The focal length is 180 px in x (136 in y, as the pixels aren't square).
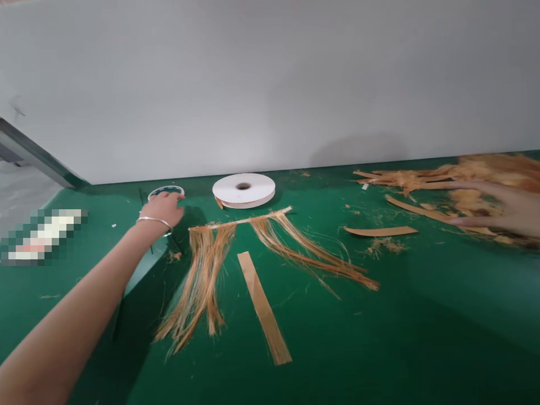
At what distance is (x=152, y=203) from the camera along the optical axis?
29.5cm

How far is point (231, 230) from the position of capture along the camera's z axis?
349 mm

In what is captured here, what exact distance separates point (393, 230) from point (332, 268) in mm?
149

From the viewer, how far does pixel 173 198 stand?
32.2cm

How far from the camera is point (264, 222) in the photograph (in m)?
0.368

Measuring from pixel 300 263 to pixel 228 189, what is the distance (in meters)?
0.254

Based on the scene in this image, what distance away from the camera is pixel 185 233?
0.331 meters

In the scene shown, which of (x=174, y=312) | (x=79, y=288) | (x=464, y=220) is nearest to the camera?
(x=79, y=288)

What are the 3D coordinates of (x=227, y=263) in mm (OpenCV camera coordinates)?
(-71, 135, 293)

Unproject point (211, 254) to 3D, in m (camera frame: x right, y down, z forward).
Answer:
(-0.102, 0.121, 0.302)

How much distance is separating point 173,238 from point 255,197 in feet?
0.677

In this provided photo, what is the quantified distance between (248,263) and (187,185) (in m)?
0.325

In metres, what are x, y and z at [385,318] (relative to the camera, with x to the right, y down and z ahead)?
(0.138, 0.188, 0.248)

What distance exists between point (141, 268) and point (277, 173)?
428 millimetres

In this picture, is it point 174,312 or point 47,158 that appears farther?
point 47,158

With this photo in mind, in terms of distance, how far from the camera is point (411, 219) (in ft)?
1.284

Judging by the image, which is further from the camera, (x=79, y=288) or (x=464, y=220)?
(x=464, y=220)

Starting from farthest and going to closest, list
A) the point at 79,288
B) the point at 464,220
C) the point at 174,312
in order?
1. the point at 464,220
2. the point at 174,312
3. the point at 79,288

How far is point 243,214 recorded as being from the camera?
1.265 ft

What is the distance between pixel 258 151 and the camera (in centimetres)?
57.2

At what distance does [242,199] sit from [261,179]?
8.9cm

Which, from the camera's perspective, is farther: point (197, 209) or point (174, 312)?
point (197, 209)

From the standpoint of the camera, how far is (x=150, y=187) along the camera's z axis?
46.2 cm
